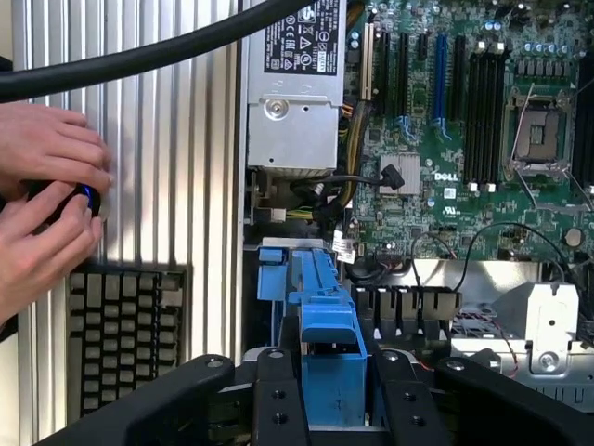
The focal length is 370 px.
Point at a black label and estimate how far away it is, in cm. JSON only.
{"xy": [302, 42], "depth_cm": 24.9}
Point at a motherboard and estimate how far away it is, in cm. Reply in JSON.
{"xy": [484, 95], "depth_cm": 39.9}
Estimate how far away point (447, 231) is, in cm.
41.3
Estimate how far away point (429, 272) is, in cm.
42.8
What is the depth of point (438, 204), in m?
0.412
